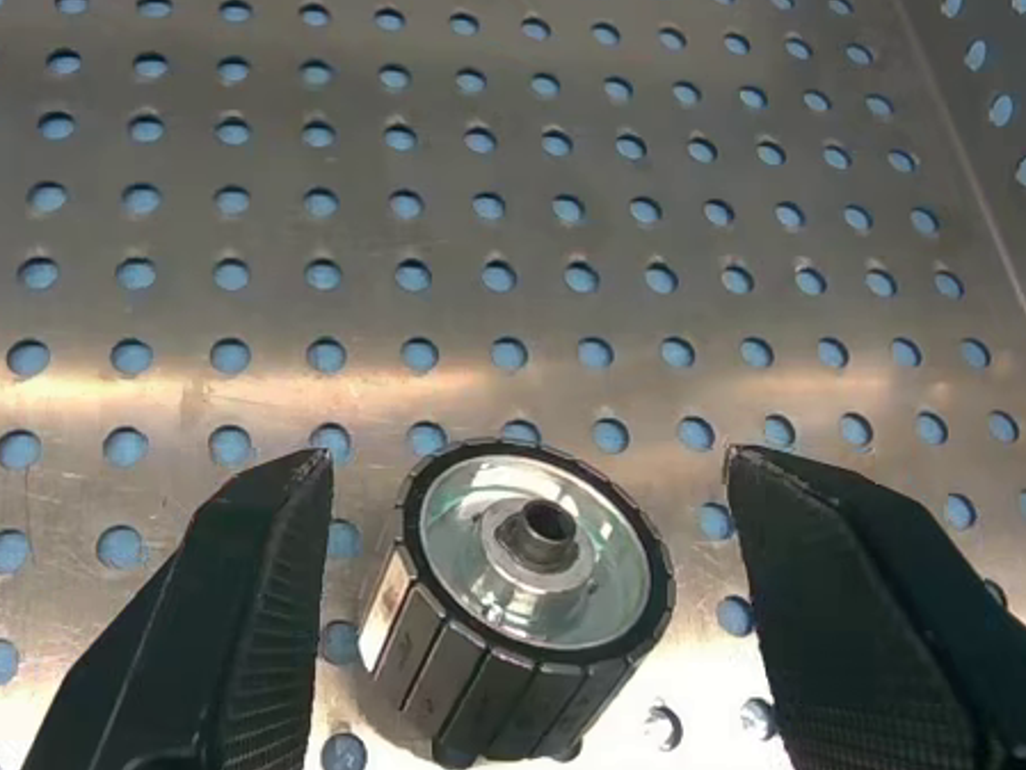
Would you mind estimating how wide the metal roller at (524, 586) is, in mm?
Approx. 39 mm
